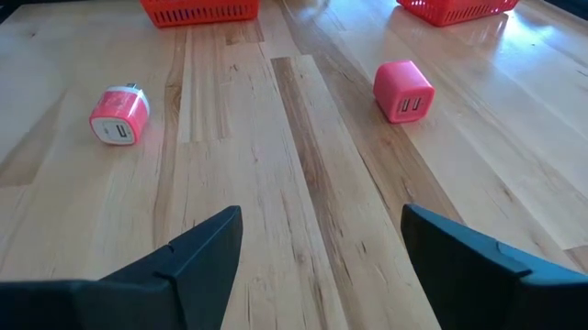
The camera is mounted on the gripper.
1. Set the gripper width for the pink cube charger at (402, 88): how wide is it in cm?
Around 3.8 centimetres.
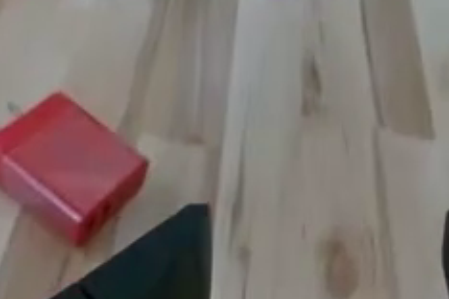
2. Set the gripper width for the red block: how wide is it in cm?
Around 6.0 centimetres.
